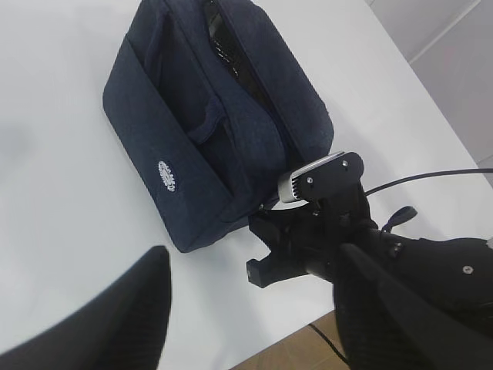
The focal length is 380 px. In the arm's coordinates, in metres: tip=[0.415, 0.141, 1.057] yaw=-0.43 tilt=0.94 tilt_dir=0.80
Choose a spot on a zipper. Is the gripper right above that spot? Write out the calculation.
Zipper: at (228, 49)
Spot straight below the gripper: (117, 344)
Gap right in the image: about 0.036 m
Gap up in the image: about 0.236 m
Image right, in the arm's axes = (cos(yaw), sin(yaw)) = (cos(-0.43), sin(-0.43)) = (0.909, -0.417)
Image up, in the arm's axes = (-sin(yaw), cos(yaw)) = (0.417, 0.909)
Move = gap right * image right + gap up * image up = 0.036 * (0.909, -0.417) + 0.236 * (0.417, 0.909) = (0.131, 0.200) m
Target = tip + move = (0.415, 0.141) + (0.131, 0.200) = (0.546, 0.341) m
Distance to move = sqrt(0.131^2 + 0.200^2) = 0.239 m
Lined up (within 0.02 m)? 0.239 >= 0.02, so no
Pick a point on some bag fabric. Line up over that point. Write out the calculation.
Bag fabric: at (214, 111)
Spot straight below the gripper: (117, 344)
Gap right in the image: about 0.023 m
Gap up in the image: about 0.155 m
Image right, in the arm's axes = (cos(yaw), sin(yaw)) = (cos(-0.43), sin(-0.43)) = (0.909, -0.417)
Image up, in the arm's axes = (-sin(yaw), cos(yaw)) = (0.417, 0.909)
Move = gap right * image right + gap up * image up = 0.023 * (0.909, -0.417) + 0.155 * (0.417, 0.909) = (0.086, 0.131) m
Target = tip + move = (0.415, 0.141) + (0.086, 0.131) = (0.501, 0.272) m
Distance to move = sqrt(0.086^2 + 0.131^2) = 0.157 m
Lined up before moving (within 0.02 m)? 0.157 >= 0.02, so no
